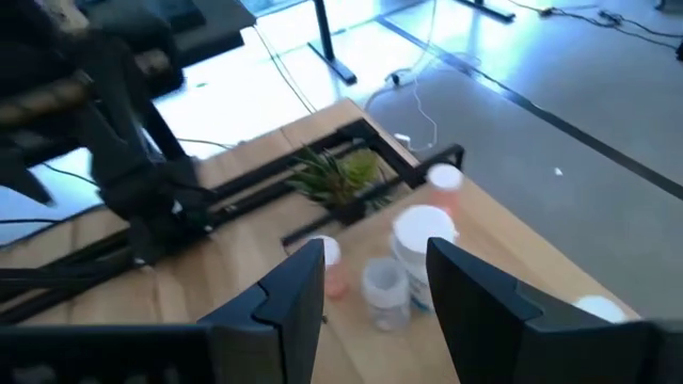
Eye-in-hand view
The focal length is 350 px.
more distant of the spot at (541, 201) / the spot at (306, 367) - the spot at (541, 201)
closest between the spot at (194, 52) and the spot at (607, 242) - the spot at (194, 52)
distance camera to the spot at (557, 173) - 5.3 feet
